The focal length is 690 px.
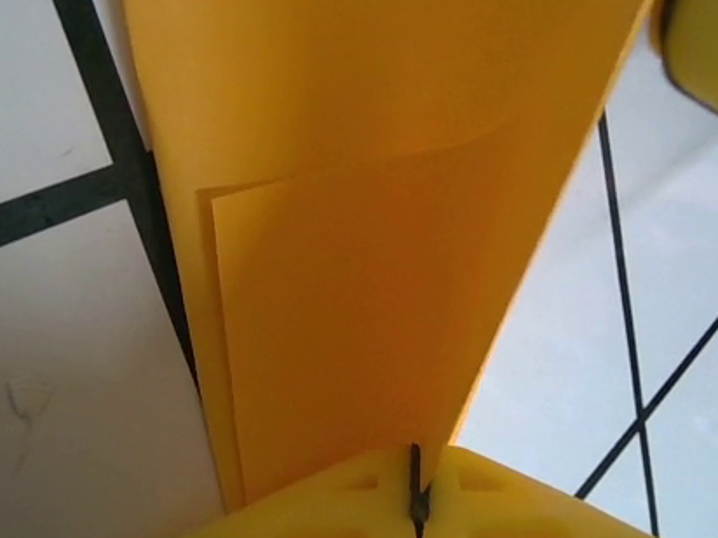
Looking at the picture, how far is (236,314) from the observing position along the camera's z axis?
8.8 centimetres

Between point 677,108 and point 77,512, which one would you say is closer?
point 77,512

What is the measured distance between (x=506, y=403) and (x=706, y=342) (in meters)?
0.099

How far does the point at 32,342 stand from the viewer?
7.3cm

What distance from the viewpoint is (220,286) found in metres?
0.086

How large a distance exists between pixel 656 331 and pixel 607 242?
0.037 metres

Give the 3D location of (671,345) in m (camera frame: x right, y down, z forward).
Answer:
(0.084, 0.021, 0.180)

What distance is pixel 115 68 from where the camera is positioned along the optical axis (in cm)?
7.5

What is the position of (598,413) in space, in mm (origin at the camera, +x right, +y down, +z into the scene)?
(55, 33, 156)

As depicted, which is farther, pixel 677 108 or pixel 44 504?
pixel 677 108

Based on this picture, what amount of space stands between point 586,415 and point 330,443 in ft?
0.248

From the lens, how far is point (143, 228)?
0.079m

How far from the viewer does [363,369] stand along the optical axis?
0.100m

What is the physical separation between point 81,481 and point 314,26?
5.9 cm

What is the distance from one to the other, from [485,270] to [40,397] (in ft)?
0.183

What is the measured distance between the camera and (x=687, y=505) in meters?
0.199

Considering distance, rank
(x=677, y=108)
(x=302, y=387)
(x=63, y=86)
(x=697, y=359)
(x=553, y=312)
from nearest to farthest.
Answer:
(x=63, y=86)
(x=302, y=387)
(x=553, y=312)
(x=677, y=108)
(x=697, y=359)

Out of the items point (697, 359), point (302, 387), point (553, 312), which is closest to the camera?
point (302, 387)

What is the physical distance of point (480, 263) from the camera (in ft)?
0.311

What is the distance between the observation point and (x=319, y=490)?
0.080 m

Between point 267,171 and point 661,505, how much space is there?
15.7 cm

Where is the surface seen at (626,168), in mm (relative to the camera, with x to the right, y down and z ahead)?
(61, -23, 153)
